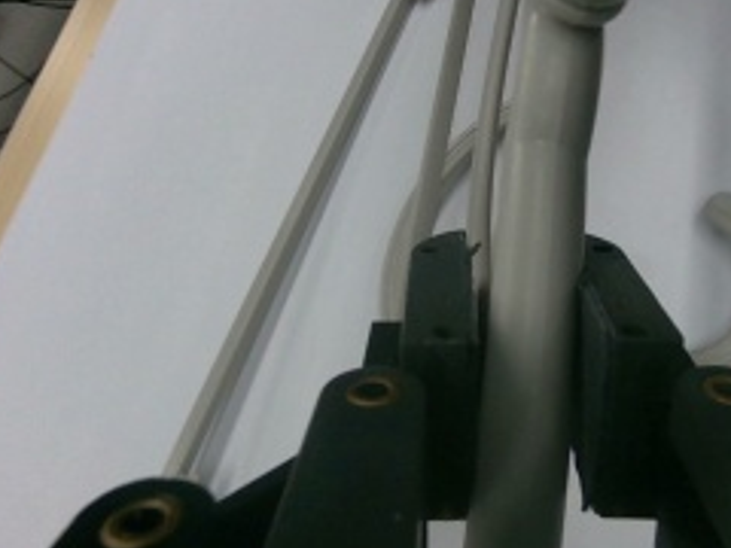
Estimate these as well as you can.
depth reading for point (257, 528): 6.8 centimeters.
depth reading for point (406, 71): 29.2 centimeters.
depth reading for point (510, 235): 8.9 centimeters.
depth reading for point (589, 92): 8.8 centimeters.
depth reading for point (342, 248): 27.4 centimeters.
